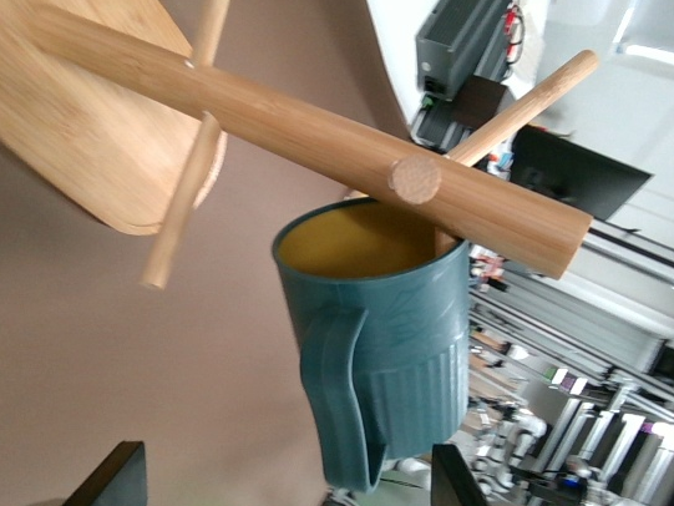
Looking at this photo, what's the depth of the surface at (92, 369)? -> 16.3 inches
How far is the surface at (56, 258) to the surface at (304, 8)? -> 12.3 inches
Quick one: depth of the surface at (304, 8)? -> 18.0 inches
So how far away from us is the surface at (598, 221) in this picture? -> 28.9 inches
Find the distance between the surface at (537, 238) and the camera. -> 6.2 inches
Camera-to-surface at (56, 258) range? -> 13.1 inches
Compute the depth of the surface at (123, 377) in camera coordinates. -> 17.9 inches
Find the distance between the surface at (137, 202) and the camera. -> 14.4 inches
